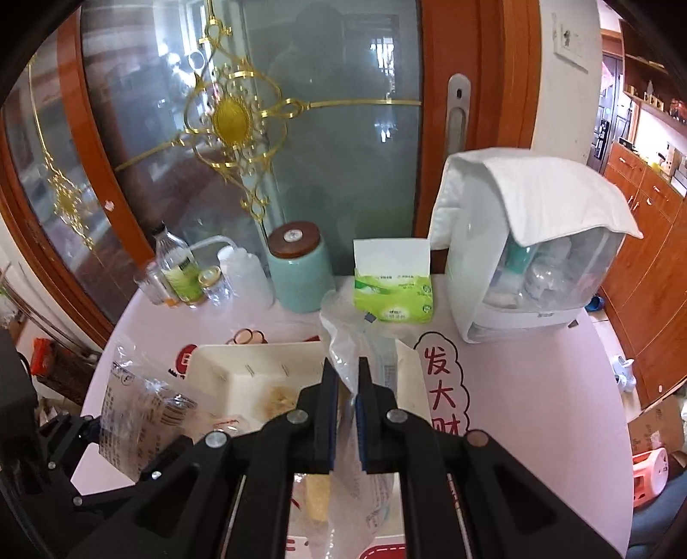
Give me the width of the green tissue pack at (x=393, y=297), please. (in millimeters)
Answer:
~124 millimeters
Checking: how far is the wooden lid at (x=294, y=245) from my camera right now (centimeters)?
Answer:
~38.8 centimeters
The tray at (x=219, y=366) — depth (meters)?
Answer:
~0.366 meters
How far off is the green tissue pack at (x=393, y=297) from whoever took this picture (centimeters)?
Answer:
~40.1 centimeters
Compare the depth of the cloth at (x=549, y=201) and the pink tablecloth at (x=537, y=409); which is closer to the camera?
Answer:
The cloth
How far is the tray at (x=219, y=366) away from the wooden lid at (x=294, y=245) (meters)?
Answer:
~0.221 meters
